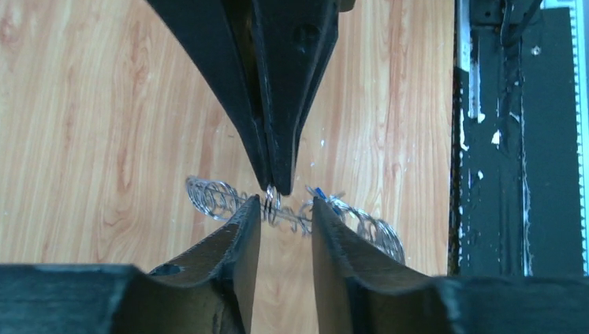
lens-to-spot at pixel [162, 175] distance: 385 millimeters
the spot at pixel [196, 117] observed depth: 392 millimeters
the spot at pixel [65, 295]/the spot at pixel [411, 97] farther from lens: the spot at pixel [411, 97]
